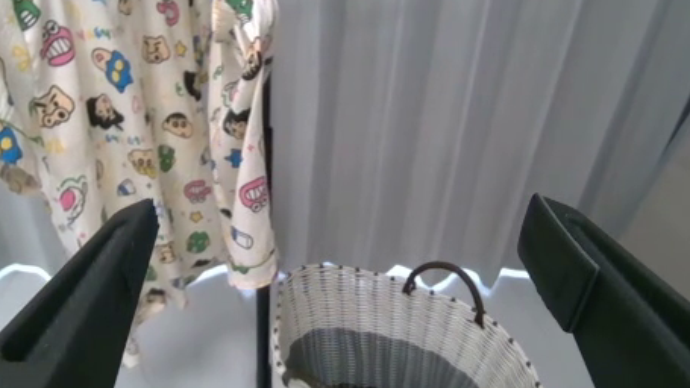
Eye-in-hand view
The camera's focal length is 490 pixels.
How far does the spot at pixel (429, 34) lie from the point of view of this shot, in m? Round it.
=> 1.29 metres
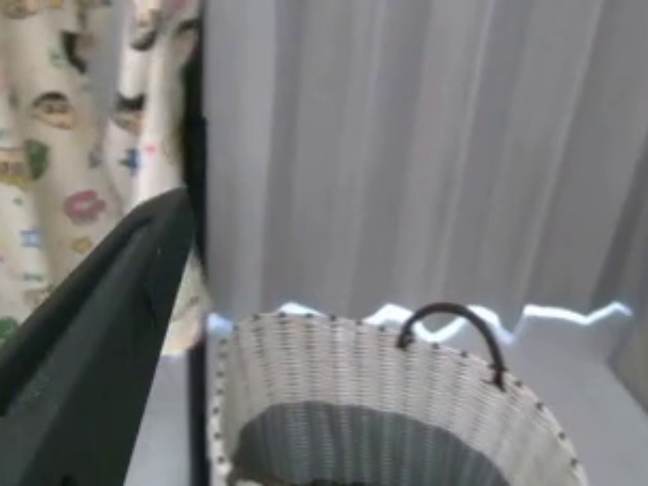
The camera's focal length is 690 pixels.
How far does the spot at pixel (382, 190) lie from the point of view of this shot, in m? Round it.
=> 1.51 metres
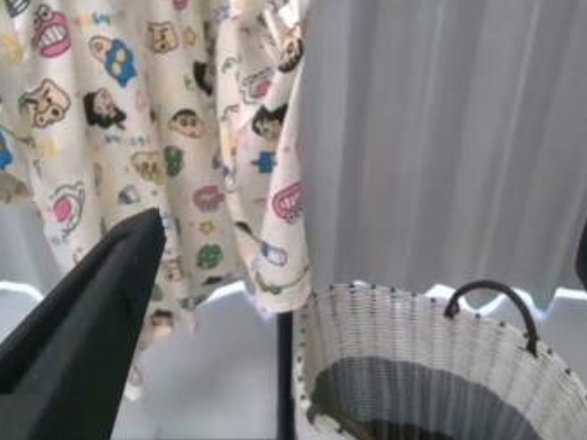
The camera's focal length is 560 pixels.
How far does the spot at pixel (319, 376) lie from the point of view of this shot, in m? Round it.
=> 0.93 metres
